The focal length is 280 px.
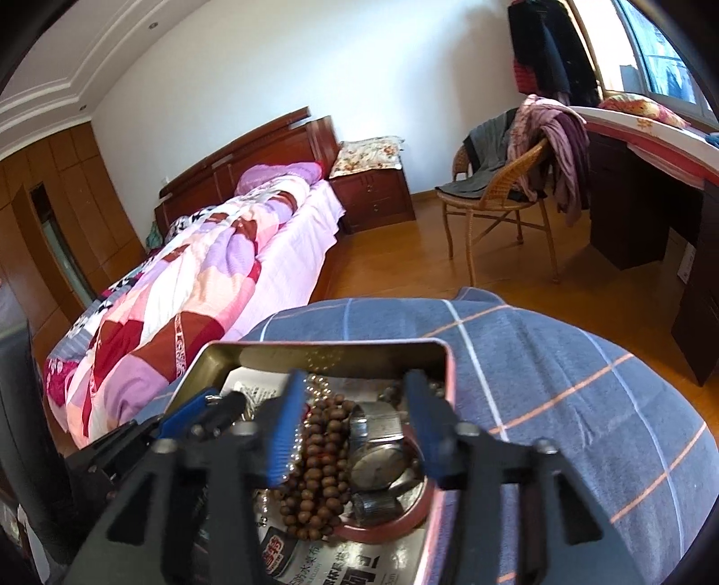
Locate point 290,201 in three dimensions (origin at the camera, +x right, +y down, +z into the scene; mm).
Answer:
(-315, -544, 1328)

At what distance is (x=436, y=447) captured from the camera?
0.069m

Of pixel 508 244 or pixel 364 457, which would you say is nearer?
pixel 364 457

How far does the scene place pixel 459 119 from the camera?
170.2cm

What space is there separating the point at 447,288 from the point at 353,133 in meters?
1.514

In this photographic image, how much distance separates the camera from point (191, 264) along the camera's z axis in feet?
2.449

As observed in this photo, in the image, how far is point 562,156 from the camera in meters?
0.556

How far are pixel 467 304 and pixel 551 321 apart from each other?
0.074 m

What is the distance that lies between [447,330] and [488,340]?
0.034 metres

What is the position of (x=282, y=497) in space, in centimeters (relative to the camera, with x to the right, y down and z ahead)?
(-3.9, 10.8, 12.6)

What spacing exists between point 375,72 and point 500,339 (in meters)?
2.300

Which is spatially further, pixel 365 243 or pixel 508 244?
pixel 365 243

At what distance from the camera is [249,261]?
2.673 ft

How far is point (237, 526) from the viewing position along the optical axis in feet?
0.136

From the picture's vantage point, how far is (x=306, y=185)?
158.4 cm

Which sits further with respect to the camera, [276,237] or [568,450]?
[276,237]

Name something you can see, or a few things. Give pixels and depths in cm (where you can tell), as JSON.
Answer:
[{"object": "brown bead strand", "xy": [321, 455]}, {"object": "checked cloth", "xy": [561, 383], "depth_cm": 13.1}, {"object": "wristwatch", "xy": [377, 450], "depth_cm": 11.4}]

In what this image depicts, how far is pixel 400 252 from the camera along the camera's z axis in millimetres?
1644
